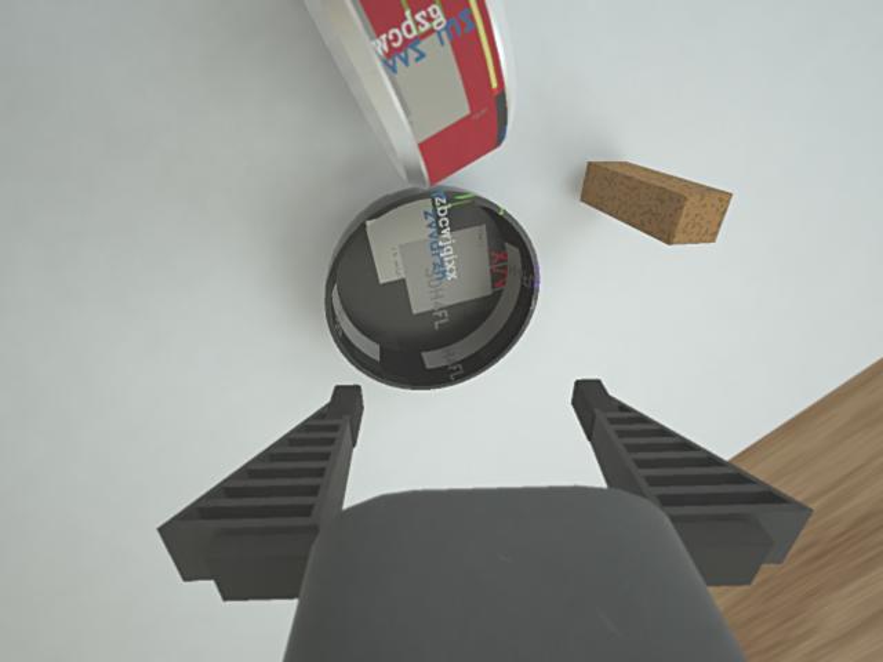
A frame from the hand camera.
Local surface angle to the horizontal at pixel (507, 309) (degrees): 80
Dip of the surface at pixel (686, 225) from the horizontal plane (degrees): 1
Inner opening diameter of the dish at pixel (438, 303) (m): 0.090
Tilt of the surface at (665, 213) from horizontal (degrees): 90
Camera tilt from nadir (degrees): 34
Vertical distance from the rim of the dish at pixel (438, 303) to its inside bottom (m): 0.025
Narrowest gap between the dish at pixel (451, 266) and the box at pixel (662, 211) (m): 0.037
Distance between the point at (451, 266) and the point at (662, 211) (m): 0.091
